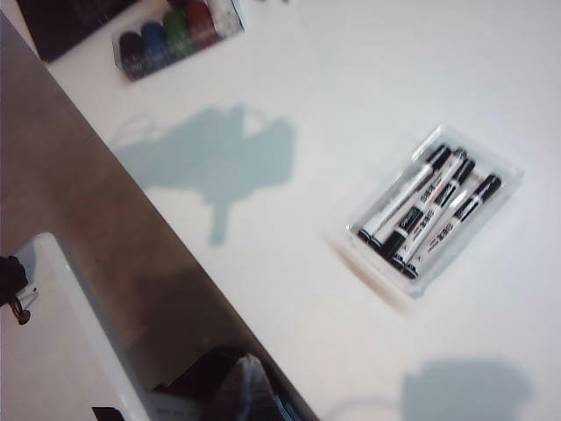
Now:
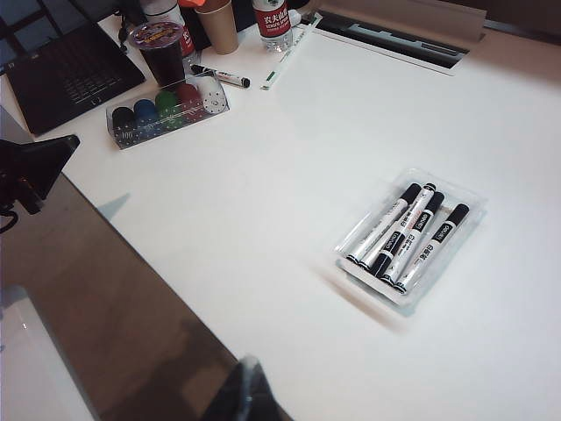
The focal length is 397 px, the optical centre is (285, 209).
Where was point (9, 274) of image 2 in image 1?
[55, 174]
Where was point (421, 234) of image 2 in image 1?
[442, 210]
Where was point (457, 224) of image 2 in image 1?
[483, 202]
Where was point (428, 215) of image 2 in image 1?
[453, 187]
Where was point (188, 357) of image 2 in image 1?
hidden
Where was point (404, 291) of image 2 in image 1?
[415, 276]
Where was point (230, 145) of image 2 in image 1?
[245, 81]
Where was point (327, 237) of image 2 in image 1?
[341, 203]
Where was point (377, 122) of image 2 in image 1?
[413, 56]
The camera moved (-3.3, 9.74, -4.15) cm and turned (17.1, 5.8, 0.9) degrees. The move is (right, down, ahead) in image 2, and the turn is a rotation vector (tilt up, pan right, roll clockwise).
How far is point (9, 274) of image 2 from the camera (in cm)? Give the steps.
Match in image 1: (55, 174)
Lens distortion: small
With the camera's turn undone = (55, 174) rotated by (-17.1, -5.8, -0.9) degrees = (-8, 300)
Parallax in y = 300 - 274 = 26 px
Pixels from centre = 300 - 209 = 91 px
Depth = (focal length · move down - pixels from centre · move ahead) / parallax = (397 · 9.74 - 91 · (-4.15)) / 26 = (3866.78 - (-377.65)) / 26 = 4244.43 / 26 = 163.2 cm
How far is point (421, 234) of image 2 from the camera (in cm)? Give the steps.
Match in image 1: (442, 210)
Lens distortion: small
With the camera's turn undone = (442, 210) rotated by (-17.1, -5.8, -0.9) degrees = (404, 328)
Parallax in y = 328 - 234 = 94 px
Pixels from centre = 328 - 209 = 119 px
Depth = (focal length · move down - pixels from centre · move ahead) / parallax = (397 · 9.74 - 119 · (-4.15)) / 94 = (3866.78 - (-493.85)) / 94 = 4360.63 / 94 = 46.4 cm
